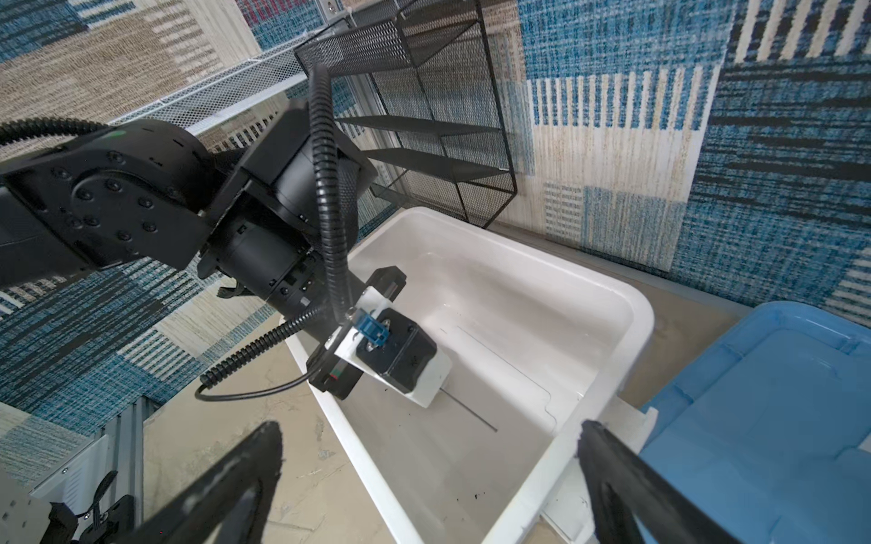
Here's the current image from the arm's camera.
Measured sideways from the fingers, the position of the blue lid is twelve inches right.
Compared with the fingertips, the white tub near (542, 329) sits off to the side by five inches right.
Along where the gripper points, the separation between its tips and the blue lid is five inches.
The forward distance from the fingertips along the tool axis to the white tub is nine inches.
